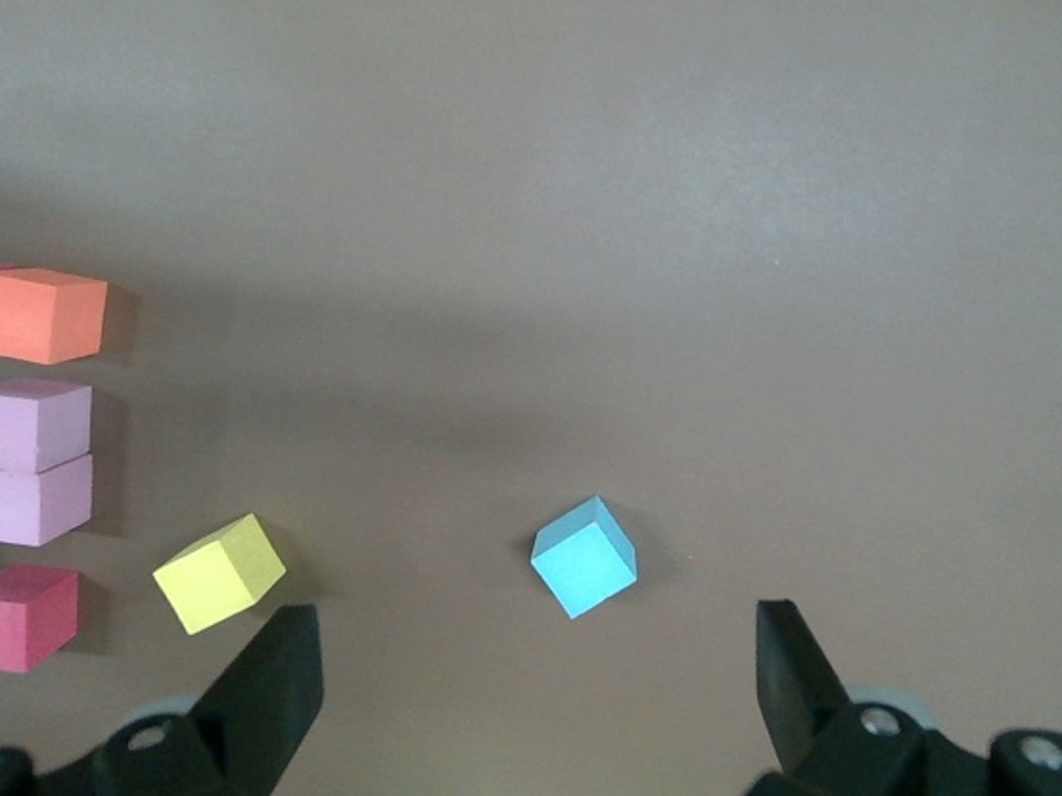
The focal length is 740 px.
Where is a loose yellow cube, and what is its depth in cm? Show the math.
Location: (217, 572)
Edges: (201, 541), (243, 610)
Apparent size = √((243 − 201)² + (610 − 541)²) = 81 px
Real size ≈ 6.4 cm
Distance from the camera = focal length × real size / apparent size = 740 × 6.4 / 81 = 58.5 cm
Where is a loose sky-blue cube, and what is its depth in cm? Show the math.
Location: (585, 555)
Edges: (560, 518), (609, 598)
Apparent size = √((609 − 560)² + (598 − 518)²) = 94 px
Real size ≈ 7.4 cm
Distance from the camera = focal length × real size / apparent size = 740 × 7.4 / 94 = 58.3 cm
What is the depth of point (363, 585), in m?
0.645
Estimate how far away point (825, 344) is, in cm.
60.2
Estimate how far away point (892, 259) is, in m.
0.591
